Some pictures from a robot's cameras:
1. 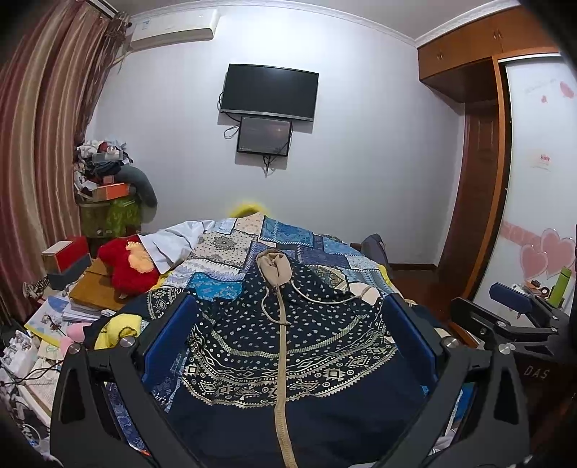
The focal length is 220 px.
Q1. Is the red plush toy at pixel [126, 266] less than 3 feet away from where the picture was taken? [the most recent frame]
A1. yes

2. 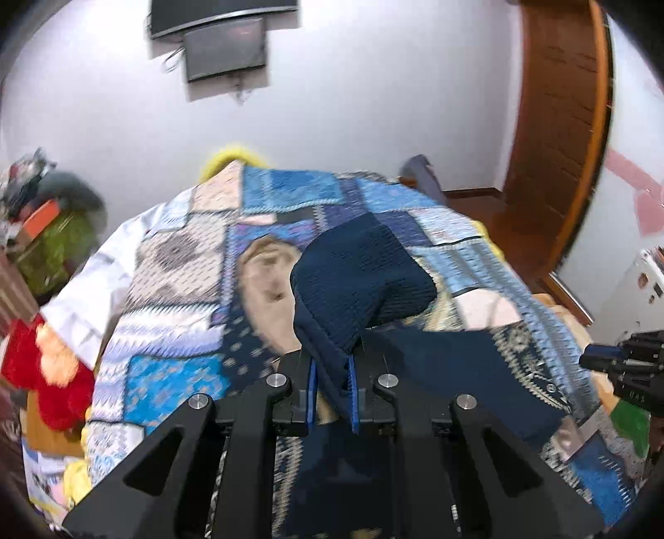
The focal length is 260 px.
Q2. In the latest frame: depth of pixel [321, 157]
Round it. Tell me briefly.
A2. Depth: 5 feet.

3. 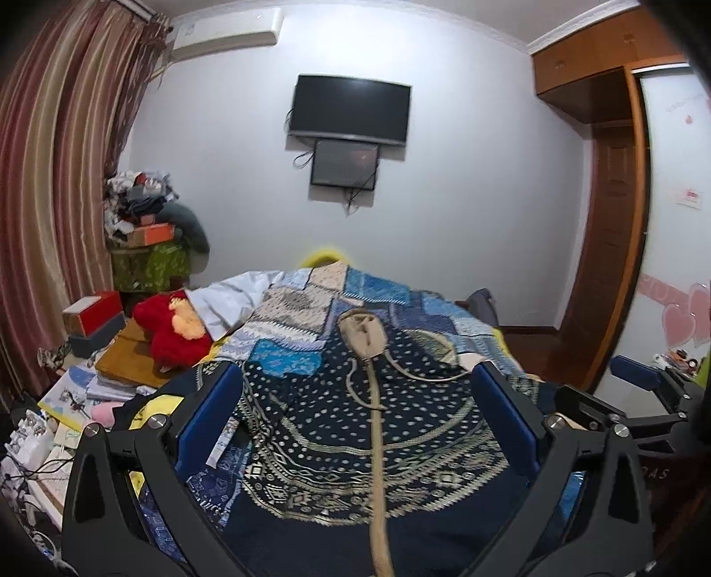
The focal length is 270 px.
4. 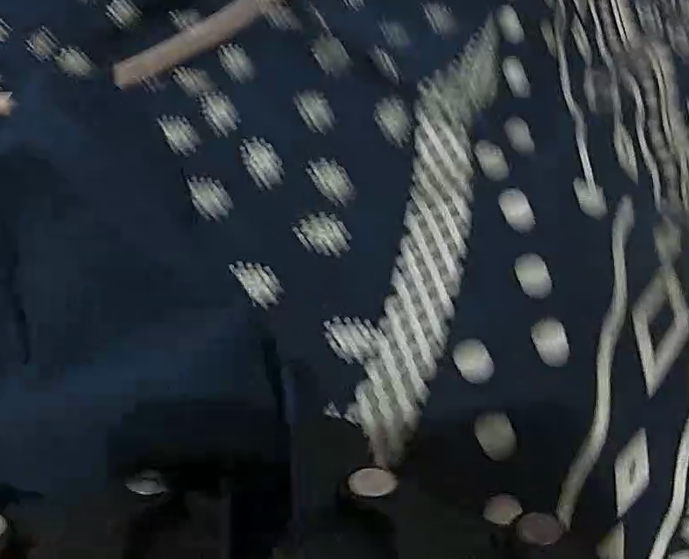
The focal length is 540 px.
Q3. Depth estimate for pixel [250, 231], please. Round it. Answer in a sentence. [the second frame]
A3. Its depth is about 2 feet.

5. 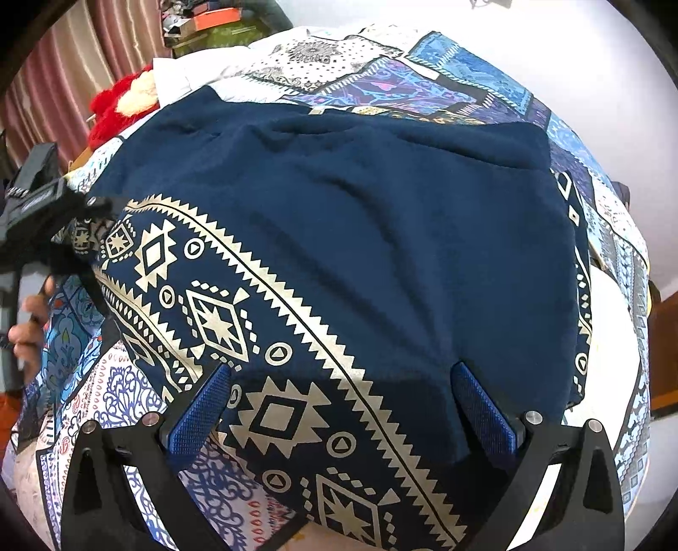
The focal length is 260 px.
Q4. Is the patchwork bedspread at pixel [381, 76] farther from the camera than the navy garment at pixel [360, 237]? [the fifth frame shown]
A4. yes

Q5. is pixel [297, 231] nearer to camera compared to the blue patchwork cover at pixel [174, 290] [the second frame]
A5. no

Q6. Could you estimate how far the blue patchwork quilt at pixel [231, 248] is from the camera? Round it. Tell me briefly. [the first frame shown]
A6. Maybe 3 feet.

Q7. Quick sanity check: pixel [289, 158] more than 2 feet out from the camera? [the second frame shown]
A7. yes

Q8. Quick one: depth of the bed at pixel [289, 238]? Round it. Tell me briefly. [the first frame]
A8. Looks like 4 feet.

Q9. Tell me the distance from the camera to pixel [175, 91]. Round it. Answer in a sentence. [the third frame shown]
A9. Its depth is about 4 feet.

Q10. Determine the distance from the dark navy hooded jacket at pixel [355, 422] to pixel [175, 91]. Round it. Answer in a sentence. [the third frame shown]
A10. That's roughly 8 feet.

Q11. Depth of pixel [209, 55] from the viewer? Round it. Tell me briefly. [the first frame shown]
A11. Looks like 4 feet.

